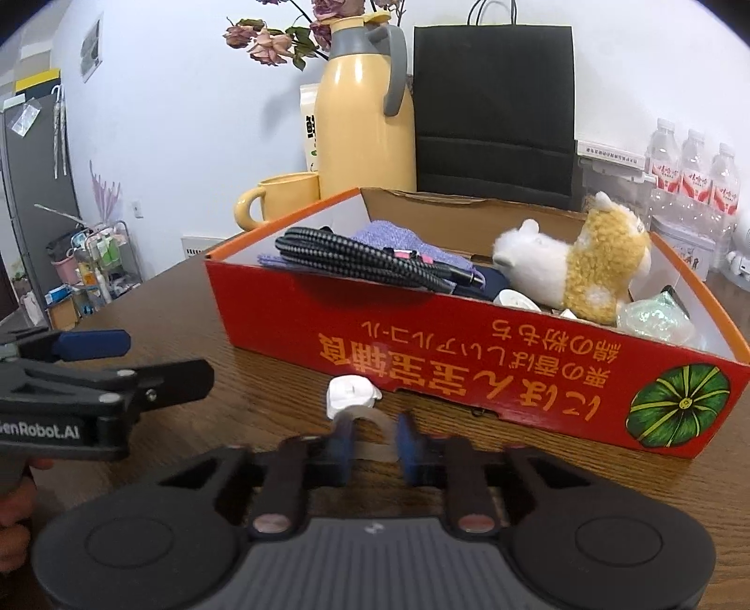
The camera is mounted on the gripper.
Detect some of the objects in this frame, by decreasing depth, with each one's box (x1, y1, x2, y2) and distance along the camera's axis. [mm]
- yellow mug: [234, 172, 320, 231], 456 mm
- black paper bag: [414, 25, 575, 209], 404 mm
- yellow thermos jug: [315, 11, 416, 198], 366 mm
- clear plastic container: [579, 158, 656, 230], 345 mm
- purple cloth: [352, 221, 473, 270], 262 mm
- plush toy: [493, 192, 651, 324], 217 mm
- red cardboard box: [206, 189, 750, 458], 145 mm
- black braided cable: [275, 227, 452, 294], 139 mm

